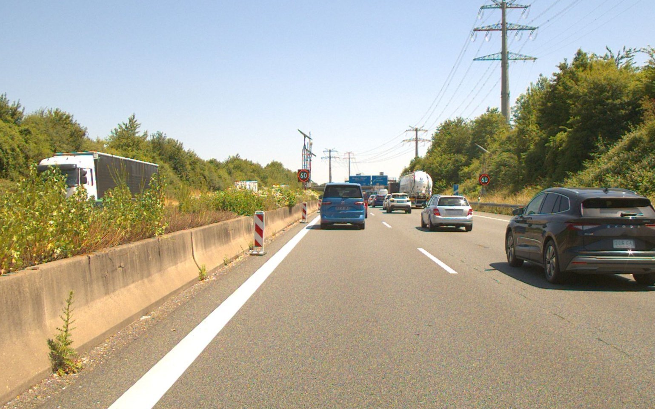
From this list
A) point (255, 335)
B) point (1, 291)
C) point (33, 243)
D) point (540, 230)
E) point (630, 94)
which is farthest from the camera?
point (630, 94)

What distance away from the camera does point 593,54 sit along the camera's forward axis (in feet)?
228

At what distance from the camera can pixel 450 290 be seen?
1099 centimetres

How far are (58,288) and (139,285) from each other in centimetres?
240

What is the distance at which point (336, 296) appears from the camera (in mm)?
10081

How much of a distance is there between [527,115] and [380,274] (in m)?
64.3

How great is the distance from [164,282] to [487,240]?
14532 mm

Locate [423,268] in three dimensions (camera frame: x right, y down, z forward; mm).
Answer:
(1952, 1232, 13967)

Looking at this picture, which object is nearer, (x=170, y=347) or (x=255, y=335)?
(x=170, y=347)

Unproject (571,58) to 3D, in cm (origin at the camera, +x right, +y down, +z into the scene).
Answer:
(2330, -1332, 6474)

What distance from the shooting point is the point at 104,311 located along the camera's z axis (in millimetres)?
7271

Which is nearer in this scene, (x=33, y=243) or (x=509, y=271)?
(x=33, y=243)

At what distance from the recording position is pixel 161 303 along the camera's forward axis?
29.8ft

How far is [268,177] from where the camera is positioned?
27499mm

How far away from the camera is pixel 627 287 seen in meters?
11.2

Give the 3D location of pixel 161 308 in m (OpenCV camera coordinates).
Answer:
(-2.14, 1.28, 8.93)

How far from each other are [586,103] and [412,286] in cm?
4926

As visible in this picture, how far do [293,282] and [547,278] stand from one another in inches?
178

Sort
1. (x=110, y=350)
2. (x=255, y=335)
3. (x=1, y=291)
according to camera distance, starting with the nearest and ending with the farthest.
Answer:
(x=1, y=291) → (x=110, y=350) → (x=255, y=335)

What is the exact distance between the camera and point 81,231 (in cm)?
709

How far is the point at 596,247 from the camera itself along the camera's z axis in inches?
414

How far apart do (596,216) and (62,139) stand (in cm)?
6552

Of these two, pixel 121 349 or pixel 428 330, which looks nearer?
pixel 121 349
